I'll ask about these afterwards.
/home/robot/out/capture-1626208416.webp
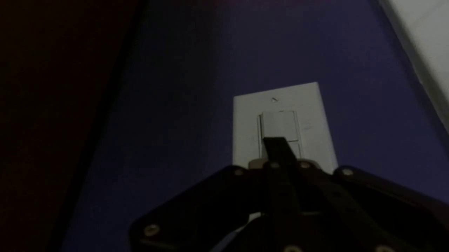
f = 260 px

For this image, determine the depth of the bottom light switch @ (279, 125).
0.217m
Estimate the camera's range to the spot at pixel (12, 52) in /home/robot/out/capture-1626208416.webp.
0.198m
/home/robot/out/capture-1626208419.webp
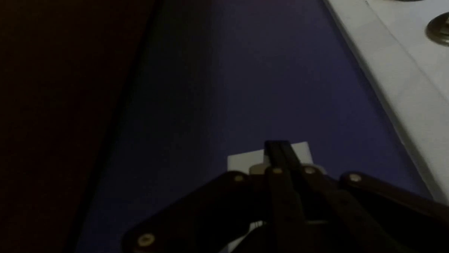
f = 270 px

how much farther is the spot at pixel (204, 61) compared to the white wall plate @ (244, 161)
0.127m
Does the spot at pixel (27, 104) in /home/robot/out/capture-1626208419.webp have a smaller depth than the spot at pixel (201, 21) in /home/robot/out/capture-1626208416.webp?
Yep
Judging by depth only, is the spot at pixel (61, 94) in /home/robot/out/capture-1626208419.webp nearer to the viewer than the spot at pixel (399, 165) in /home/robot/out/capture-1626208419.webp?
Nope
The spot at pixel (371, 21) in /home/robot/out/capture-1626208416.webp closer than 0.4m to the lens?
Yep
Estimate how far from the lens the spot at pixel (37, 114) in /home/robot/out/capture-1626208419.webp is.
0.242m
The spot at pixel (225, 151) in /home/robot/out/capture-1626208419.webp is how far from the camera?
0.280m
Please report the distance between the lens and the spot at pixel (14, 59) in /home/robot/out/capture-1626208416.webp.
0.198m
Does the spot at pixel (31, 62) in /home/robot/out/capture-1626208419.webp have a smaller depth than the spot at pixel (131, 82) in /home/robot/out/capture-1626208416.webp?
Yep
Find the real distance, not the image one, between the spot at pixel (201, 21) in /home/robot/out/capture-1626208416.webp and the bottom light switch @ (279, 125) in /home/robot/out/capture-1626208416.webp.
0.194m
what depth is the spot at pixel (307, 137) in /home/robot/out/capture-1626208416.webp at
0.204m
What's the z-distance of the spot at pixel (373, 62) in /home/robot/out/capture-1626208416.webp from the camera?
0.226m
